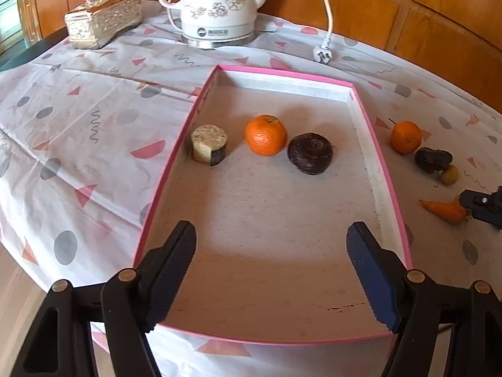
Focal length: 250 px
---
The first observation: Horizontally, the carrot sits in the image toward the right.
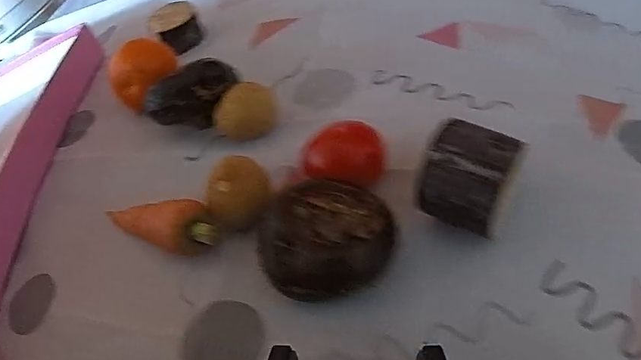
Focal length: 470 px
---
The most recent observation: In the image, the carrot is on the left.
